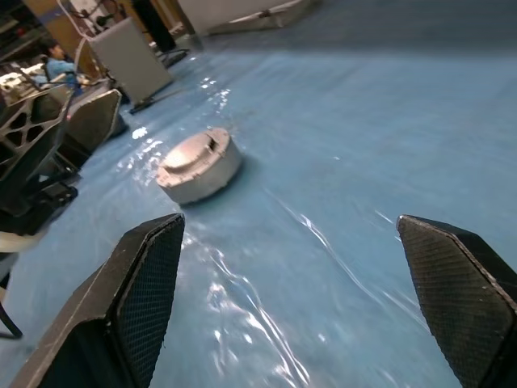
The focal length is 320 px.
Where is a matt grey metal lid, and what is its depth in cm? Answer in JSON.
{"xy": [199, 166], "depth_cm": 31.7}
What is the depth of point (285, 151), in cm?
33.0
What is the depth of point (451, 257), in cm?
7.6
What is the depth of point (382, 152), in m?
0.258
